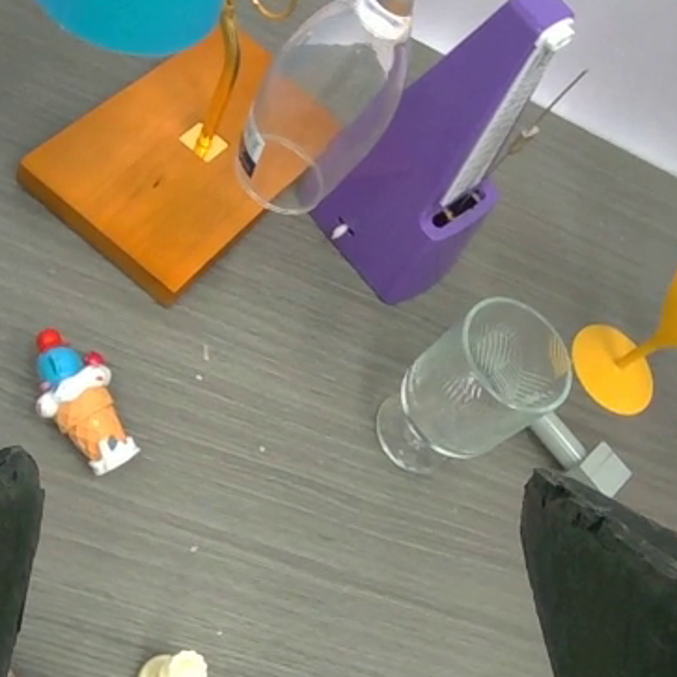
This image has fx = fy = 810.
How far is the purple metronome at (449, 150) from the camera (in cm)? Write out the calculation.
True size ≈ 20.4 cm
Edges: (357, 271), (564, 2)
Apparent size = √((564 − 357)² + (271 − 2)²) = 339 px
Depth = focal length × true size / apparent size = 810 × 20.4 / 339 = 48.7 cm
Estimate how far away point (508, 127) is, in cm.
48.0
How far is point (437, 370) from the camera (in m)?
0.43
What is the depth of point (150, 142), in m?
0.51
